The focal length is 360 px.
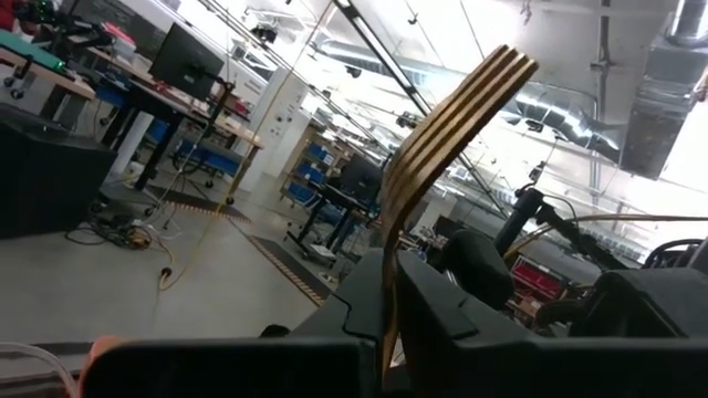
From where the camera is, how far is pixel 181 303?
7.143 ft

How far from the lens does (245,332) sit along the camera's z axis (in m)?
2.282

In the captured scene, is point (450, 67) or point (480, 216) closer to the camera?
point (450, 67)

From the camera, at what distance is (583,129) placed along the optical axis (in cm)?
345.8

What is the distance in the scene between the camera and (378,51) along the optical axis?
3213mm

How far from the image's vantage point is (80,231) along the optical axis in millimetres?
2272

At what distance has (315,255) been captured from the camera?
4621 mm

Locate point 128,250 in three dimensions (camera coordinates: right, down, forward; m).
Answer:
(-1.540, 0.325, 2.396)

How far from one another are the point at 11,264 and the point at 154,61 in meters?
1.573

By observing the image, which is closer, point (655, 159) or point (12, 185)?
point (12, 185)

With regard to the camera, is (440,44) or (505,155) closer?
(440,44)

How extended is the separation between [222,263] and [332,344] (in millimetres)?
3286

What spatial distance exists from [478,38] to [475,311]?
158.73 inches

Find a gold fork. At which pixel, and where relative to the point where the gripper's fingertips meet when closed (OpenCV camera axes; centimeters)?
[449, 132], offset (1.1, -3.5, -2.9)

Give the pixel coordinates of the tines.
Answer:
(486, 90)

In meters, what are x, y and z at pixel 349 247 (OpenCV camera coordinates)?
(-0.117, 0.646, 5.174)

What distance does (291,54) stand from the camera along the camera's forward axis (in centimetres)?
534.8

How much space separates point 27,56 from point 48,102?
1.782 feet

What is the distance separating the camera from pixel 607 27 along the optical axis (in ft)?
8.594
